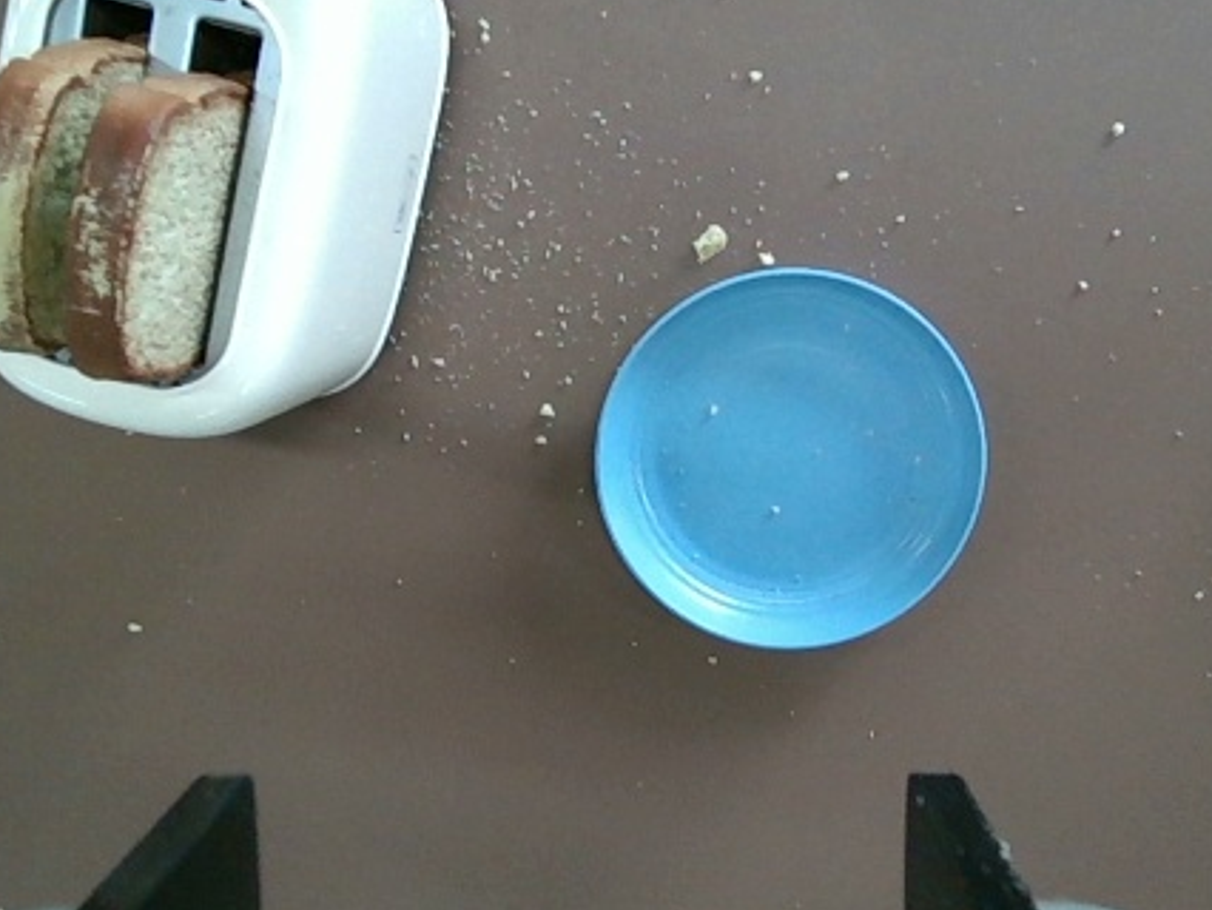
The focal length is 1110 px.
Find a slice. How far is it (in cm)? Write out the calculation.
Location: (149, 214)
Endpoints: (120, 378), (174, 79)
Apparent size = sqrt((174 - 120)^2 + (378 - 79)^2) = 304 px
True size: about 10.0 cm
Depth = focal length * true size / apparent size = 1110 * 10.0 / 304 = 36.5 cm
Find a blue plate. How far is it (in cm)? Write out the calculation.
Location: (795, 439)
Endpoints: (596, 457), (985, 457)
Apparent size = 985 - 596 = 389 px
True size: about 19.7 cm
Depth = focal length * true size / apparent size = 1110 * 19.7 / 389 = 56.2 cm
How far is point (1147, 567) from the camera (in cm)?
58.6
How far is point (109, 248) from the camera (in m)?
0.338
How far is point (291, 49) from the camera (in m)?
0.397
